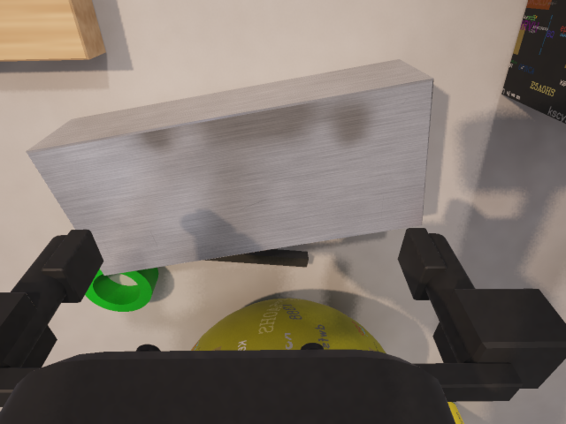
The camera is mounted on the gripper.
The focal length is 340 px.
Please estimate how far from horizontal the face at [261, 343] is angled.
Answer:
89 deg.
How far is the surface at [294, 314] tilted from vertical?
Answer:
18 deg.
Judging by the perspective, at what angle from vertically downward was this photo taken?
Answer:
34 deg.
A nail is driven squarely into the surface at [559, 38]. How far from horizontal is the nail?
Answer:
0 deg.
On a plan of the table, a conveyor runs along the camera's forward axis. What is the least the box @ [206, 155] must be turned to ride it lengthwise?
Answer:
85 deg.
